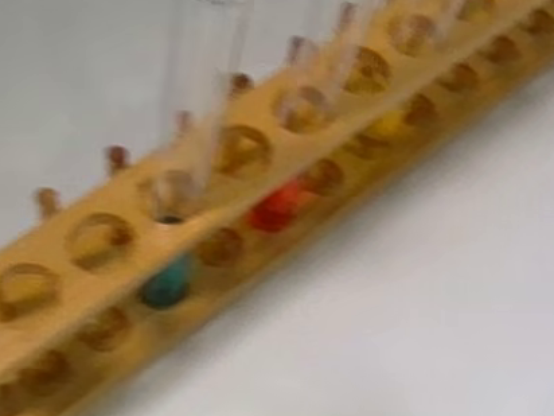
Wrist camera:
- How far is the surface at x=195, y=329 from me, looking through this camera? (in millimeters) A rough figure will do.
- 361 millimetres
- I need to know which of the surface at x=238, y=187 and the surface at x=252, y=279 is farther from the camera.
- the surface at x=252, y=279
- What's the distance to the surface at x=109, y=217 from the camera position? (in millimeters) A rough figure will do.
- 286 millimetres
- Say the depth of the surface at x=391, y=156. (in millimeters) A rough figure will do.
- 407 millimetres
